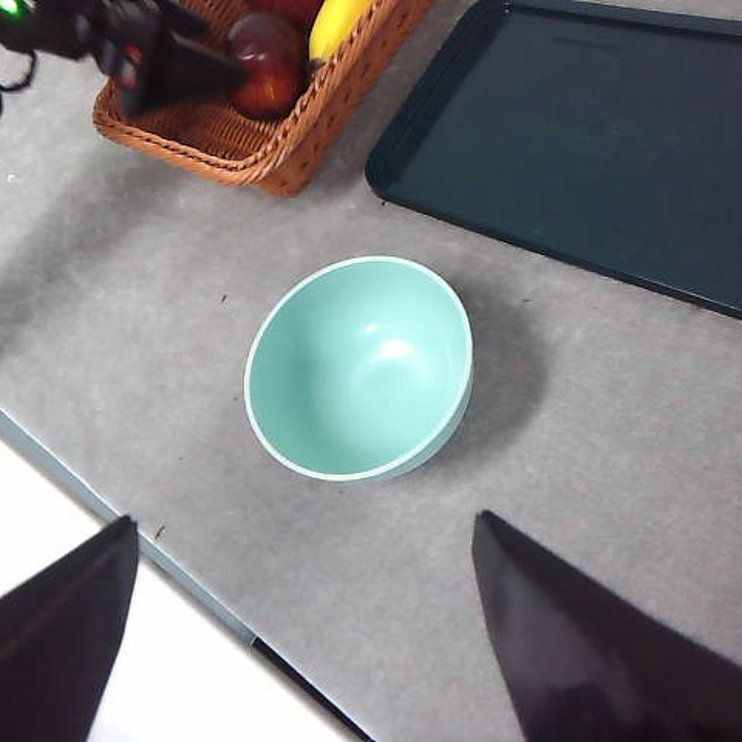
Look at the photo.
- the plum at (268, 70) side relative to gripper (left/right): left
- the plum at (268, 70) offset above or below gripper aim (wrist camera): up by 8.9 cm
- the plum at (268, 70) offset from the jaw tips along pointing direction: 39.3 cm
